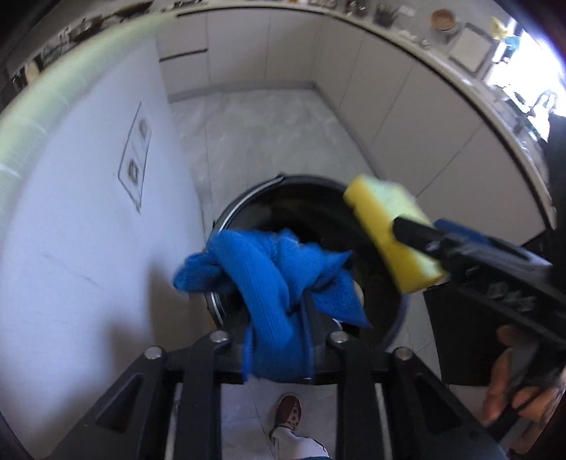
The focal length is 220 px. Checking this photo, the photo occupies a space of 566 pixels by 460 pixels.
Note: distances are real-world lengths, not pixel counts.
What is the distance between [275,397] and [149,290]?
769mm

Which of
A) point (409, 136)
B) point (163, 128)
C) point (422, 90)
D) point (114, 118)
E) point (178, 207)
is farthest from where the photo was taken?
point (409, 136)

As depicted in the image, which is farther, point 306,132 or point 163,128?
point 306,132

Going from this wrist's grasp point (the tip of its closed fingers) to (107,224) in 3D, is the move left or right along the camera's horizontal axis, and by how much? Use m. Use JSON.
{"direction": "left", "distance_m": 0.150}

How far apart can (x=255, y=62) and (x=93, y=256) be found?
1.766 meters

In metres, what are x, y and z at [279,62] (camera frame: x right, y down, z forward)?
(0.026, -1.400, 1.263)

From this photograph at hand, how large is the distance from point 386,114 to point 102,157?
1.279 m

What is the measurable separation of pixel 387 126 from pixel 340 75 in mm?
588

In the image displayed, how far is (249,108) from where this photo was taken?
53.95 inches

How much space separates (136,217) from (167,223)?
0.138 meters

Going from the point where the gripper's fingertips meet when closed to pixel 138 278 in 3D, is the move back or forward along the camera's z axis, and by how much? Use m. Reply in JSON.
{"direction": "forward", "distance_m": 0.070}

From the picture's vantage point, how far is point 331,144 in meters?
1.285

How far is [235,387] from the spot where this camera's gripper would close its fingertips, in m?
0.823

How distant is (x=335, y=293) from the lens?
128mm

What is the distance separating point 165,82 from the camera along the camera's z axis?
1.158 metres

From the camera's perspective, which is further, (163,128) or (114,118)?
(163,128)

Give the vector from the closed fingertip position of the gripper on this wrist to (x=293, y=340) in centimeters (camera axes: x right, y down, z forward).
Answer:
(0.8, 1.0, -4.0)

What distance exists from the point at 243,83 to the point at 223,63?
0.879 ft

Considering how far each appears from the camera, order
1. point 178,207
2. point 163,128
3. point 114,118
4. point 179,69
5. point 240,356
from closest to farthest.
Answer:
point 240,356 → point 114,118 → point 163,128 → point 178,207 → point 179,69

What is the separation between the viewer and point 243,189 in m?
1.077

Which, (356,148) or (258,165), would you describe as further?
(356,148)

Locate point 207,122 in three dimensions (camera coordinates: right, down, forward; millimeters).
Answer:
(-481, -822, 1275)

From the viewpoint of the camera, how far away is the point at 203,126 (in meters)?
1.255

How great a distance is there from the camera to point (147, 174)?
273 millimetres

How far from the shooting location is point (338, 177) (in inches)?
46.35

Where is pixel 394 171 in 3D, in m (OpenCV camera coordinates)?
(0.671, -0.400, 1.055)

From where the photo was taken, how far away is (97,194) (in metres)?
0.132
